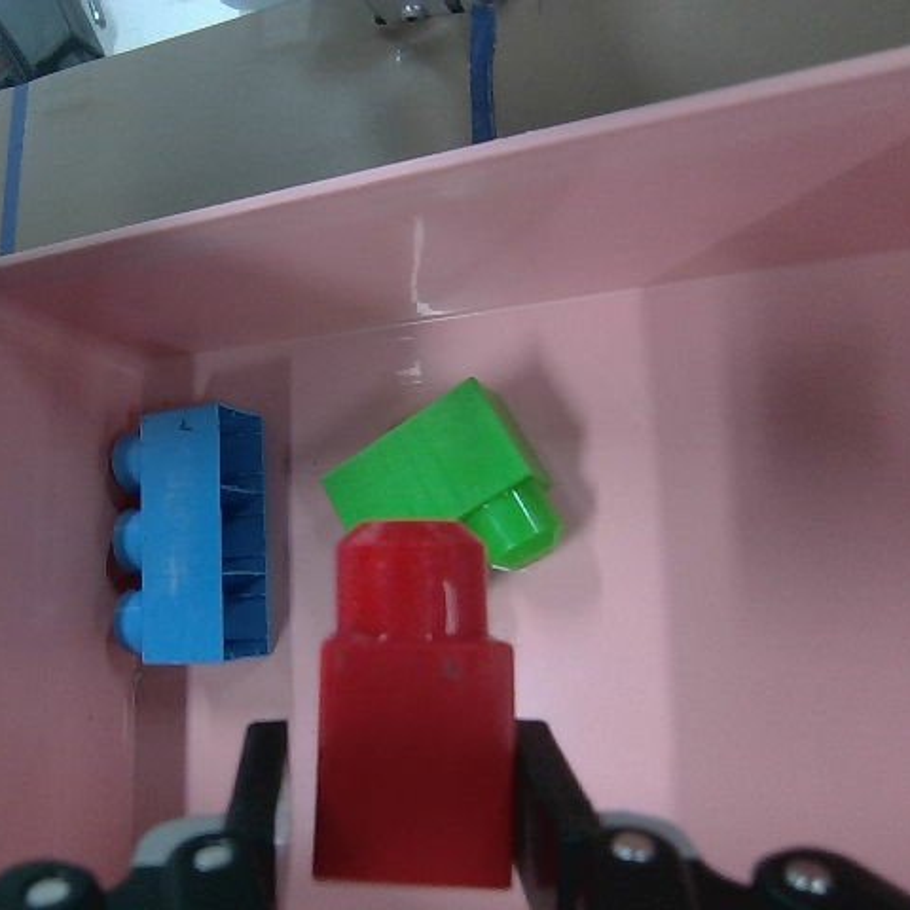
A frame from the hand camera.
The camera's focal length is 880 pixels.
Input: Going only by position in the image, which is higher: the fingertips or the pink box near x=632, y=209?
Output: The pink box near x=632, y=209
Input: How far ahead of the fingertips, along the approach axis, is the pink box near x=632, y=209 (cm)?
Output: 9.6 cm
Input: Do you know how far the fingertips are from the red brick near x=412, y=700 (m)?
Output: 0.027 m
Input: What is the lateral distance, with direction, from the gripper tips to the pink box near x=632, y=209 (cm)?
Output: Right 7.1 cm
